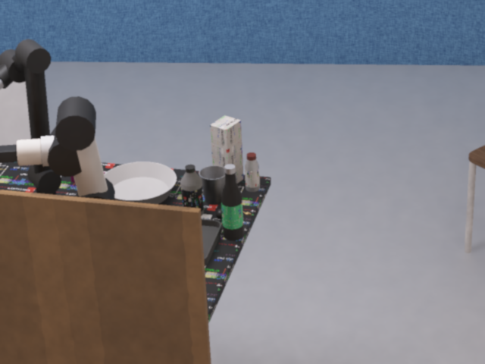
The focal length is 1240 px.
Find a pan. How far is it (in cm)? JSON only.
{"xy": [142, 182], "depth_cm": 393.5}
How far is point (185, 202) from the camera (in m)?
3.722
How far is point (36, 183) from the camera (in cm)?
371.0
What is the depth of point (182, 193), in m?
3.717
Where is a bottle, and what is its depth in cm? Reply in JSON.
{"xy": [251, 173], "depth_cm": 383.0}
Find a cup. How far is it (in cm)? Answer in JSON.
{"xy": [212, 183], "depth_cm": 375.3}
